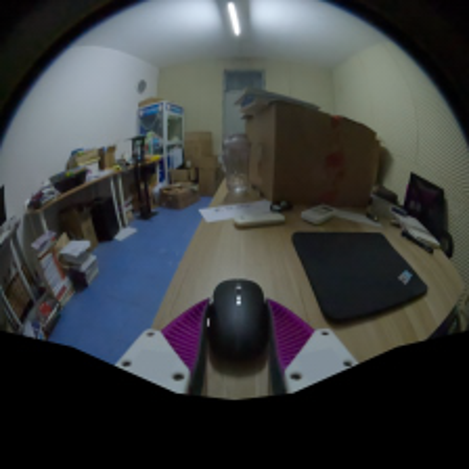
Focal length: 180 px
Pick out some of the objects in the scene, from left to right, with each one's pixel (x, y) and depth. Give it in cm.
1. black computer tower: [105, 225]; 167.6 cm
2. large cardboard box: [181, 195]; 256.4 cm
3. large cardboard box: [197, 145]; 288.1 cm
4. large cardboard box: [210, 179]; 305.9 cm
5. white paper sheet: [214, 214]; 45.4 cm
6. white electronic device: [248, 220]; 38.8 cm
7. large cardboard box: [304, 155]; 45.8 cm
8. white electronic device: [317, 214]; 42.5 cm
9. black mouse pad: [352, 275]; 23.0 cm
10. white paper sheet: [352, 216]; 47.0 cm

